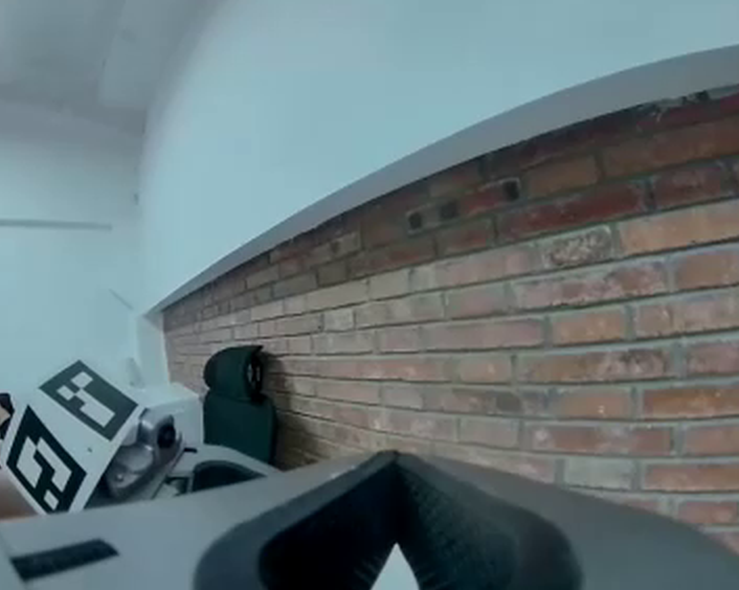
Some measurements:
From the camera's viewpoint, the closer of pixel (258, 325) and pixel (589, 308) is pixel (589, 308).
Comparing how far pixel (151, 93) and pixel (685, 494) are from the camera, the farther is pixel (151, 93).
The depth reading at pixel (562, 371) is 40.8 cm.
